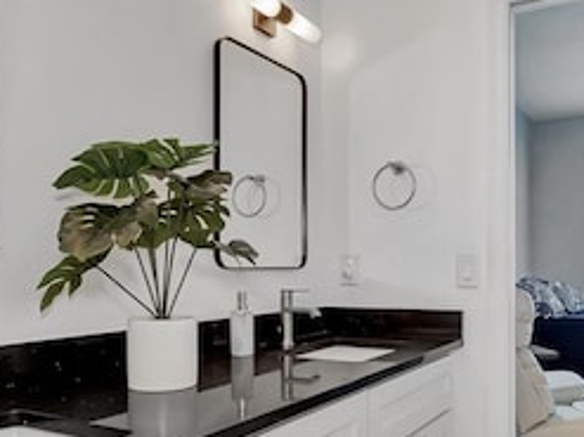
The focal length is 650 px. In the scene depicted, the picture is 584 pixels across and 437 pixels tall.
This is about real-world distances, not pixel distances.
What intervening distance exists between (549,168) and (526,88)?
135 cm

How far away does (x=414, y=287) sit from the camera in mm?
2303

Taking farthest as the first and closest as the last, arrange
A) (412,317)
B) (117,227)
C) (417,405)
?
(412,317)
(417,405)
(117,227)

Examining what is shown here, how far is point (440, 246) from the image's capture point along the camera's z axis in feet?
7.40

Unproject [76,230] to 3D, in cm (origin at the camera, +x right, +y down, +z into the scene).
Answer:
(-42, 3, 130)

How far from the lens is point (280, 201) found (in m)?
2.28

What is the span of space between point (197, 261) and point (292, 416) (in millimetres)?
796

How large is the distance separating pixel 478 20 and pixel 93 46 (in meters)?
1.29

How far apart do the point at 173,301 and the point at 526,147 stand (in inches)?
213

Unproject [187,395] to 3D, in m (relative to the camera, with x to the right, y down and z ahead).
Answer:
(-0.21, 0.37, 1.34)

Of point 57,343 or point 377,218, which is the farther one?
point 377,218

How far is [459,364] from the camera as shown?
2.17 metres

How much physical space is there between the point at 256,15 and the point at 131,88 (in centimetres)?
65

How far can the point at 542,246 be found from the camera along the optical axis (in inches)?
247

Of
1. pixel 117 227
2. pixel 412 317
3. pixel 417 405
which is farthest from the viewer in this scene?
pixel 412 317

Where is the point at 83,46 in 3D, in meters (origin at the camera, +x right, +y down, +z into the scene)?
(-0.49, -0.40, 1.61)

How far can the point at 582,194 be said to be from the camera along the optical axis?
611 cm

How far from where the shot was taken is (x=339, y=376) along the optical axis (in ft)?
4.99

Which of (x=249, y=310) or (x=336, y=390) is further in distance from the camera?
(x=249, y=310)

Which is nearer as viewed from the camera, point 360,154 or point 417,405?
point 417,405

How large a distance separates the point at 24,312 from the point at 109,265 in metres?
0.28

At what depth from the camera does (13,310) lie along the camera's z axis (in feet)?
4.55

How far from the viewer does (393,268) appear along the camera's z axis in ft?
7.74
